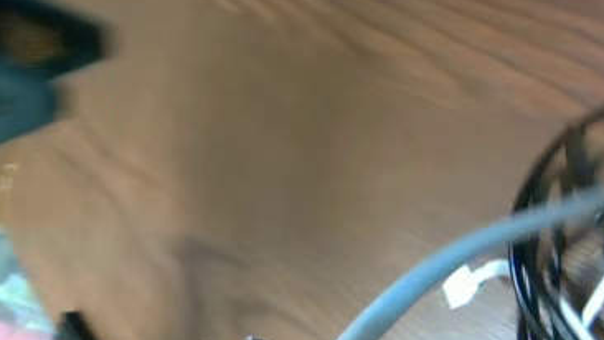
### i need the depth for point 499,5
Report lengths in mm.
322 millimeters

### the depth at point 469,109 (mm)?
324 millimeters

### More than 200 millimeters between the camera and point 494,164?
yep

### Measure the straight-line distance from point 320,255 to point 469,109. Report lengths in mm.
135 millimeters

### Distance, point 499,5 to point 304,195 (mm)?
170 millimeters

